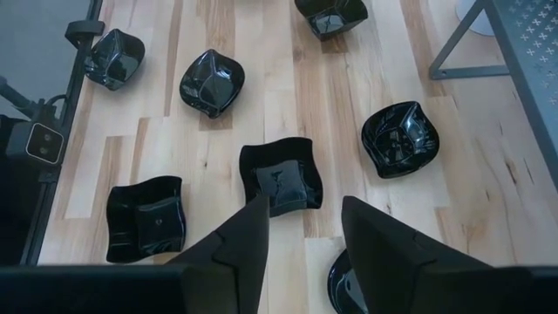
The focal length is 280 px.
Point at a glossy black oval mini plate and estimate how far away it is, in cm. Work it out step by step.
Position in the image: (280, 174)
Edges: (244, 184), (317, 170)
Size in the image = √((317 - 244)² + (184 - 170)²) = 74 px
True size ≈ 8.4 cm
Distance from the camera = focal length · true size / size in the image = 280 · 8.4 / 74 = 31.8 cm
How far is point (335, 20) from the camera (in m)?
0.409
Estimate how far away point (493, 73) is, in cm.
39.2
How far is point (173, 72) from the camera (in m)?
0.417
